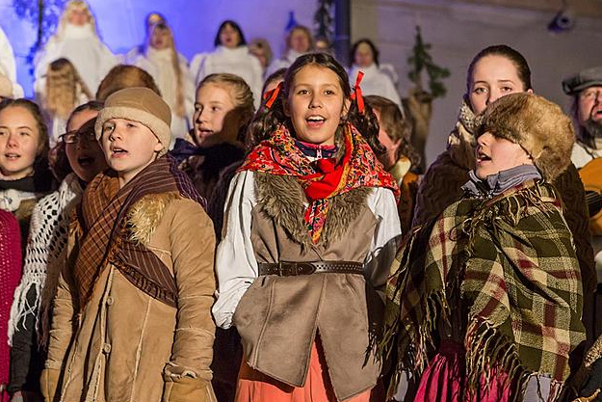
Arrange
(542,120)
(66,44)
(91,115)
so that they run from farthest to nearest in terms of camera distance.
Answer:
(66,44)
(91,115)
(542,120)

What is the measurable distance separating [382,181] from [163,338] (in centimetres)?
92

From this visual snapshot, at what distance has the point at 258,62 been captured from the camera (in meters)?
11.6

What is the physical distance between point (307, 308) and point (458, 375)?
547 millimetres

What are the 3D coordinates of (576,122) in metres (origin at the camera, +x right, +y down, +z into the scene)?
(1.34, -0.38, 5.50)

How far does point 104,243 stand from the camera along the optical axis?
388 cm

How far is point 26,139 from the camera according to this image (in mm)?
4983

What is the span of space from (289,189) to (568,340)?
105cm

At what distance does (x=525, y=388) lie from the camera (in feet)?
10.7

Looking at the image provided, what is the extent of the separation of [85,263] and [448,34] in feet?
31.2

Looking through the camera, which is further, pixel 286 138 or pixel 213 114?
pixel 213 114

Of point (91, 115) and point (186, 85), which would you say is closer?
point (91, 115)

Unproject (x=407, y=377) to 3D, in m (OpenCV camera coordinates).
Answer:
(0.34, 0.56, 3.59)

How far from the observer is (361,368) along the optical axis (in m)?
3.69

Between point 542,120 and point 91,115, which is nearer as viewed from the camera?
point 542,120

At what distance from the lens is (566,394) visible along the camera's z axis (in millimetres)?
3331

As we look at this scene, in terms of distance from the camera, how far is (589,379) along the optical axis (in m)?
3.05

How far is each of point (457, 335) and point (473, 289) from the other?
19 cm

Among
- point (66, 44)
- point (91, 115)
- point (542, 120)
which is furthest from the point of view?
point (66, 44)

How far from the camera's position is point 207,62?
11.3 metres

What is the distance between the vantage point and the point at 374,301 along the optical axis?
3.82m

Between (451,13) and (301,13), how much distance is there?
1.80 meters

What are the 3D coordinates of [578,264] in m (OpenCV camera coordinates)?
(0.86, 0.20, 3.50)
